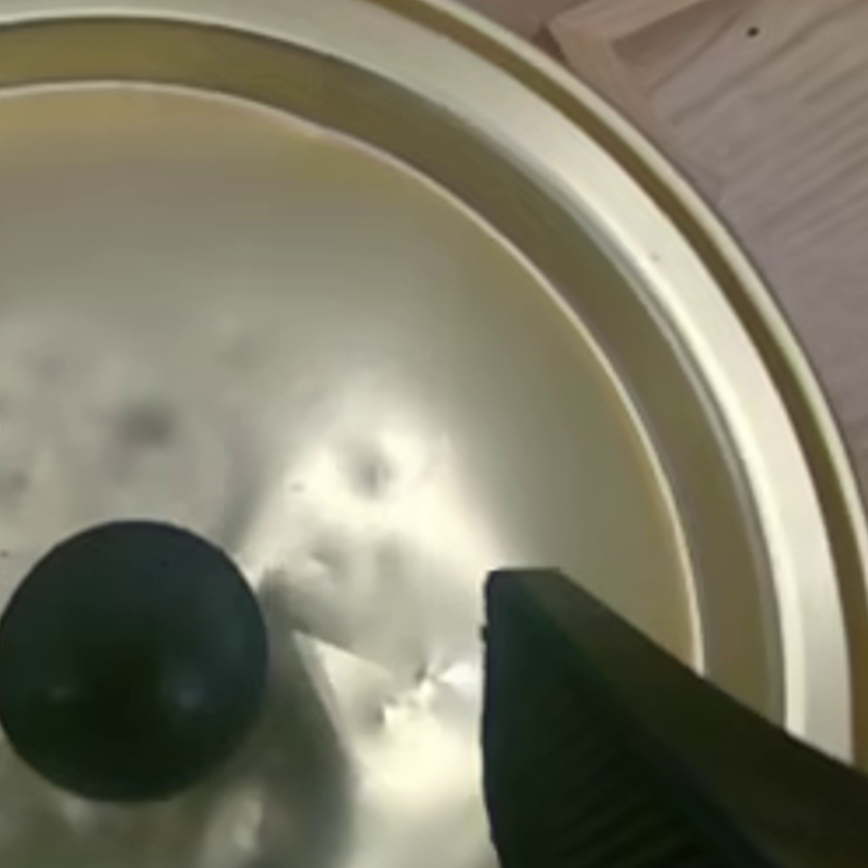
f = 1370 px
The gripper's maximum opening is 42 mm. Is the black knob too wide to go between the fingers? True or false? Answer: false
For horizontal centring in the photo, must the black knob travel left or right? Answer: right
